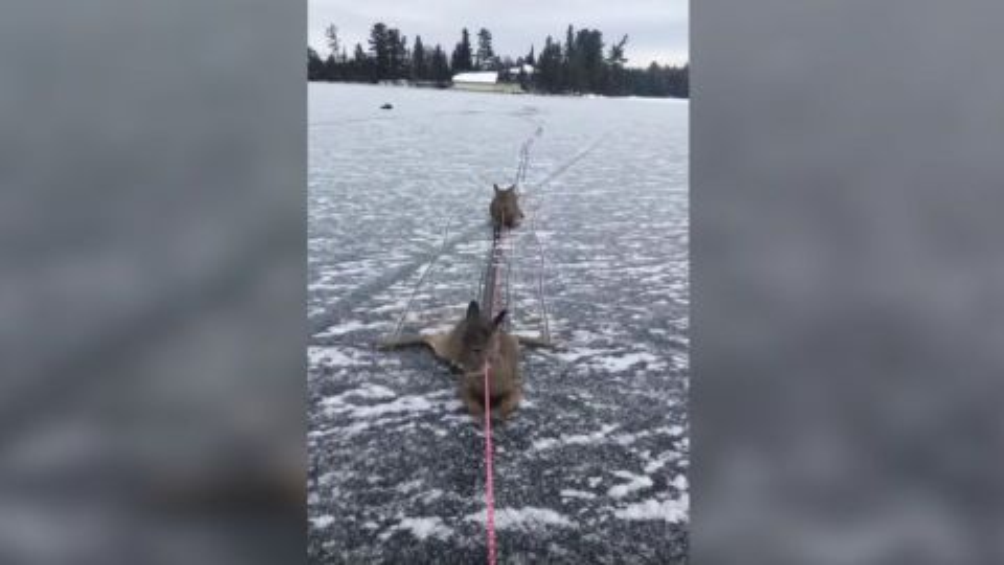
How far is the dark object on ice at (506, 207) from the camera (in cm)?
527.1
